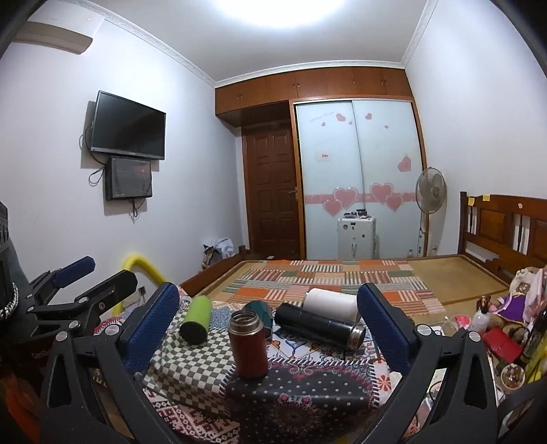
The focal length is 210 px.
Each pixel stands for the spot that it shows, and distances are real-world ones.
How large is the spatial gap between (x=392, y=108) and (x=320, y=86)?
0.88 metres

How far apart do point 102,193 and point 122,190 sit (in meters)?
0.14

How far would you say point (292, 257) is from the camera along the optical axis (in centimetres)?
303.4

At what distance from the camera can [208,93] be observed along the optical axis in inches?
89.34

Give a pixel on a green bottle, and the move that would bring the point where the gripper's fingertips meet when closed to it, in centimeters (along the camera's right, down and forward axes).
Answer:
(196, 319), offset (-16.0, 17.1, 29.0)

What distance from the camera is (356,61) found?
1818 mm

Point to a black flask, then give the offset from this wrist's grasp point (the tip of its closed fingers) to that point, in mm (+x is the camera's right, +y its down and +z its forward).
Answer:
(320,324), offset (105, 162, 255)

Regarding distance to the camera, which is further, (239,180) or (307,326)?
(239,180)

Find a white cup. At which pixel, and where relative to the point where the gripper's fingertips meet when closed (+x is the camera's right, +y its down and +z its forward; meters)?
[330, 302], offset (0.141, 0.136, 0.311)

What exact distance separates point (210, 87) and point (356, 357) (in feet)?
9.95

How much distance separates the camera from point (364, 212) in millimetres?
1949

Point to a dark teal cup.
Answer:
(262, 310)

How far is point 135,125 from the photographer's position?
1.19 metres

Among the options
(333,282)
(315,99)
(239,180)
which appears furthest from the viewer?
(239,180)

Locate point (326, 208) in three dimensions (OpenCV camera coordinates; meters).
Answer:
(0.661, -0.197, 2.306)

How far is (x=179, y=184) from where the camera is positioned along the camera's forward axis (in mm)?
1871

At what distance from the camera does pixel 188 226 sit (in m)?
2.00

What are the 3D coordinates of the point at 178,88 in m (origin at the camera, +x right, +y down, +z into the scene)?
(-0.914, -1.419, 1.689)

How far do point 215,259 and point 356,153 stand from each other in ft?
6.32

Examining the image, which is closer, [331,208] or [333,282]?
[333,282]

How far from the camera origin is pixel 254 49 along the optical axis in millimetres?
1689
